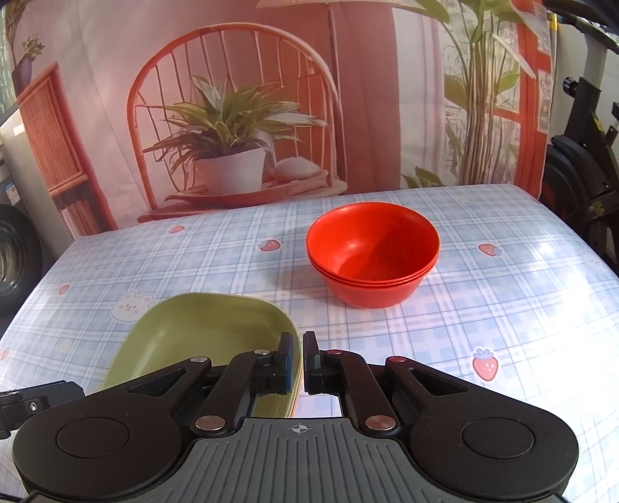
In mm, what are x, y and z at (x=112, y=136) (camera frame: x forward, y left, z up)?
(473, 388, 284)

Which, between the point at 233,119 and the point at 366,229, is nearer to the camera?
the point at 366,229

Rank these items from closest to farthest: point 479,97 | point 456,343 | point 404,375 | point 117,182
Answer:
point 404,375 < point 456,343 < point 479,97 < point 117,182

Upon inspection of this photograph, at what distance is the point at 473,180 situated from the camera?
53.3 centimetres

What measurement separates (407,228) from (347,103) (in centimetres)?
31.5

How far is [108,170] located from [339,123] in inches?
19.78

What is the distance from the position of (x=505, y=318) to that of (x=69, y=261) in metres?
0.691

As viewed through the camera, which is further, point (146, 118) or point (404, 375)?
point (146, 118)

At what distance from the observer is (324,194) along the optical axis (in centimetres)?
58.0

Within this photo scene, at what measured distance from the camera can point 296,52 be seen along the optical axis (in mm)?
390

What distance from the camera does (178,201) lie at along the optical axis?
586 millimetres

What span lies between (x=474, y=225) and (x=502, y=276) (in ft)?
0.337

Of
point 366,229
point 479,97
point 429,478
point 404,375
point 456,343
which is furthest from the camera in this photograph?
point 479,97

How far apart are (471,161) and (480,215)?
247 millimetres

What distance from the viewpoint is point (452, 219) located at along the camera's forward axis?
351 millimetres

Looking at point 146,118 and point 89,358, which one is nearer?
point 89,358

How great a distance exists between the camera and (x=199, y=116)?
1.523 feet

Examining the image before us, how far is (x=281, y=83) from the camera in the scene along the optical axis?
1.410 feet

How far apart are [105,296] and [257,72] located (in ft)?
1.421

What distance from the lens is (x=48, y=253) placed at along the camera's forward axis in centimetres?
109.1

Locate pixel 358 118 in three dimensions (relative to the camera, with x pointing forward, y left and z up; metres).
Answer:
(0.474, -0.116, 0.281)

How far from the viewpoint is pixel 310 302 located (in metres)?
0.281

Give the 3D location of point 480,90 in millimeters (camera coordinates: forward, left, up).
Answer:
(397, -359, 350)
